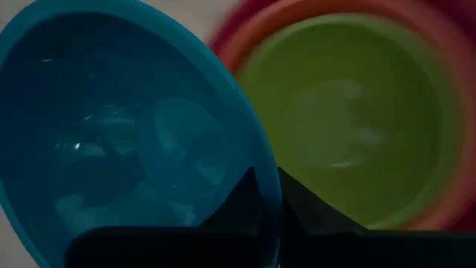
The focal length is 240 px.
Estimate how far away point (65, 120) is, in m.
0.133
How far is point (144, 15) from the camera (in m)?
0.082
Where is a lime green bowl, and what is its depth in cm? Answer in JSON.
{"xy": [349, 90], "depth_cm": 22.7}
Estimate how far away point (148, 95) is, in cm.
13.3
